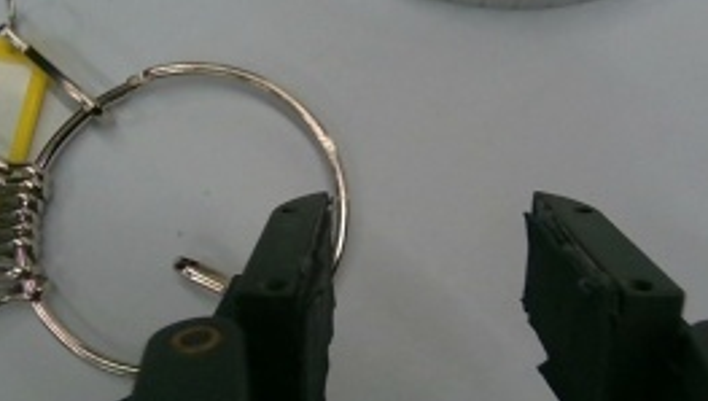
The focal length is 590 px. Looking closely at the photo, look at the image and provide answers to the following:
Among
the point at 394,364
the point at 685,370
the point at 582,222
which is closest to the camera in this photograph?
the point at 685,370

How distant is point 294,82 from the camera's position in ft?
0.57

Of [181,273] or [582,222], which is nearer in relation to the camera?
[582,222]

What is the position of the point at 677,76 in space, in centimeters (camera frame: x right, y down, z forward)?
(9.7, -3.7, 17.0)

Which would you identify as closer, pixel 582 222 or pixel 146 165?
pixel 582 222

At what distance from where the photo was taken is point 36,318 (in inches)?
6.32

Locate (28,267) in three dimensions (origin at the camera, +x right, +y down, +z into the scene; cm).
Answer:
(-8.5, 1.8, 15.7)

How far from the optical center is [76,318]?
16.0 centimetres

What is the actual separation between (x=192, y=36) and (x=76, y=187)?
0.06m

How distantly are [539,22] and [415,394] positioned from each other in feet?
0.37

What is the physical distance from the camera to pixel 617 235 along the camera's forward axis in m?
0.08

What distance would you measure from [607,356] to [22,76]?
170 millimetres

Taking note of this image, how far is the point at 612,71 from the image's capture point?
171 millimetres

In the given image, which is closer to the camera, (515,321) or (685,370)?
(685,370)

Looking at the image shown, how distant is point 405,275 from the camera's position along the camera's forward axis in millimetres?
160

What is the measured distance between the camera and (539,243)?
0.09 m

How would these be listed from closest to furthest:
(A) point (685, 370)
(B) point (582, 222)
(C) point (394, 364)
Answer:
(A) point (685, 370)
(B) point (582, 222)
(C) point (394, 364)

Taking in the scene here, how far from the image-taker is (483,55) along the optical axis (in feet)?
0.57

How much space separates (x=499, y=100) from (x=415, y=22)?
0.03 meters

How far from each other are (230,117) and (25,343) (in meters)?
0.08

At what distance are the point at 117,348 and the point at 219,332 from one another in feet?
0.33

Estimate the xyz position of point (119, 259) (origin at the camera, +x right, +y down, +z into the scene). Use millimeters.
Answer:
(-64, 16, 163)

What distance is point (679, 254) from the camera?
0.524 ft
